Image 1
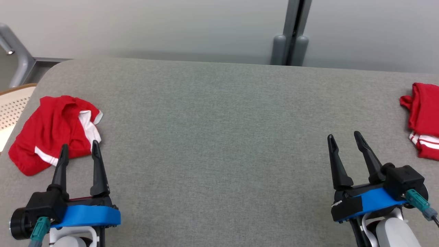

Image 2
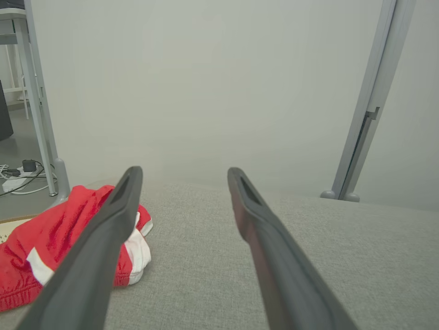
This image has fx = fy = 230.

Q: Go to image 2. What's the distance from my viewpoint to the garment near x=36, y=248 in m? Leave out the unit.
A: 0.197
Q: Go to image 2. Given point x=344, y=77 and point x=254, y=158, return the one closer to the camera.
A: point x=344, y=77
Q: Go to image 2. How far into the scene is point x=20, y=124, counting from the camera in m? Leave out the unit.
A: 1.946
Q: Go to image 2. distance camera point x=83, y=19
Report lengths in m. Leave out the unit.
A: 0.598
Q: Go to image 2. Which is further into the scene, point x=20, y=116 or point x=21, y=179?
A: point x=20, y=116
